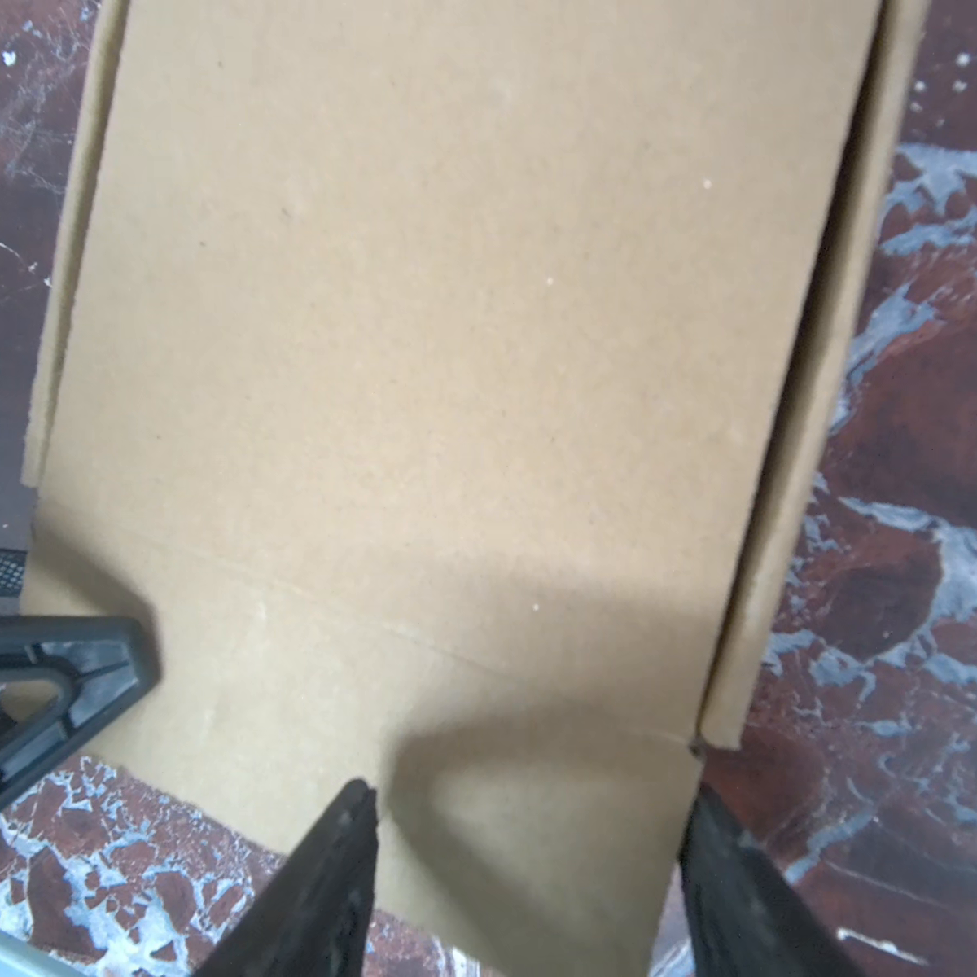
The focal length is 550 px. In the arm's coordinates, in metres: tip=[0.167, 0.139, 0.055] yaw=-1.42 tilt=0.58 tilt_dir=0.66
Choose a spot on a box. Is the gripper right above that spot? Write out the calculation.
Box: at (465, 256)
Where the gripper would land: (511, 808)
Offset right in the image ~ -0.008 m
Offset up in the image ~ 0.090 m
Image right, in the arm's axes = (cos(yaw), sin(yaw)) = (cos(-1.42), sin(-1.42)) = (0.150, -0.989)
Image up, in the arm's axes = (-sin(yaw), cos(yaw)) = (0.989, 0.150)
Move = offset right * image right + offset up * image up = -0.008 * (0.150, -0.989) + 0.090 * (0.989, 0.150) = (0.088, 0.021) m
Target = tip + move = (0.167, 0.139) + (0.088, 0.021) = (0.255, 0.160) m
Length of the move = sqrt(0.088**2 + 0.021**2) = 0.090 m
Lined up (within 0.02 m)? 0.090 >= 0.02, so no
